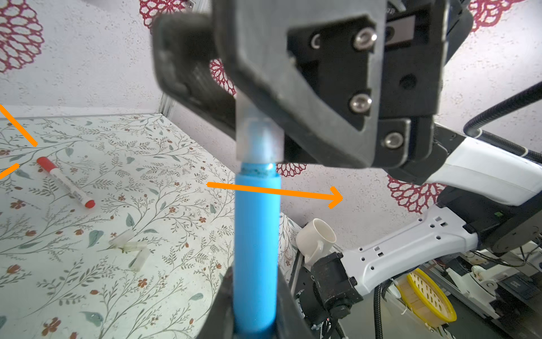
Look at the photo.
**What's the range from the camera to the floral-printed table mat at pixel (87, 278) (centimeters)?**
28.8 centimeters.

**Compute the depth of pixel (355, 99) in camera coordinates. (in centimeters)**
7.5 centimeters.

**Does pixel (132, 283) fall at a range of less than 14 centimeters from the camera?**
Nope.

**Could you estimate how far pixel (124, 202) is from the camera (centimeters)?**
41.1 centimeters.

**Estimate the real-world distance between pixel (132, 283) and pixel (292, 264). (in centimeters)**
37.2 centimeters.

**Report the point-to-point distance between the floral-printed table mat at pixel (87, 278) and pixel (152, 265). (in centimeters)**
8.9 centimeters.

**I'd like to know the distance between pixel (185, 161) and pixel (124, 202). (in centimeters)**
23.8 centimeters.

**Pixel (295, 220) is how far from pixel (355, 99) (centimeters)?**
69.4 centimeters.

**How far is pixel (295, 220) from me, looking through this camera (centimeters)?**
72.5 centimeters.

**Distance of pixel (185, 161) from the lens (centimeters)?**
62.4 centimeters.

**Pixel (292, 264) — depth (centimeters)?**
51.7 centimeters.

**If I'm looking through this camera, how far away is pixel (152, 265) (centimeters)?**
34.7 centimeters.

